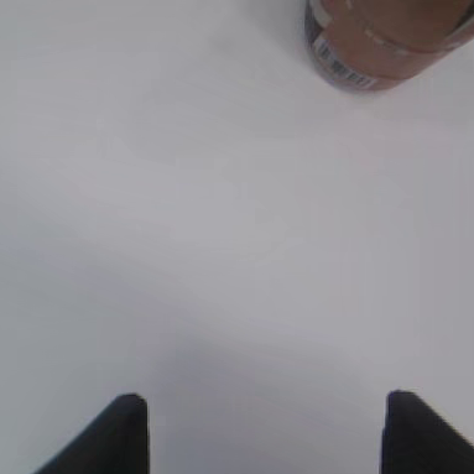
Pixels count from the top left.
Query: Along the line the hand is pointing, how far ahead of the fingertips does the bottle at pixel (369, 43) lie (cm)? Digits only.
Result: 12.9
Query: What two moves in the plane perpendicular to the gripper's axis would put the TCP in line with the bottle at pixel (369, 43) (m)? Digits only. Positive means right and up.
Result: 0.037, 0.072
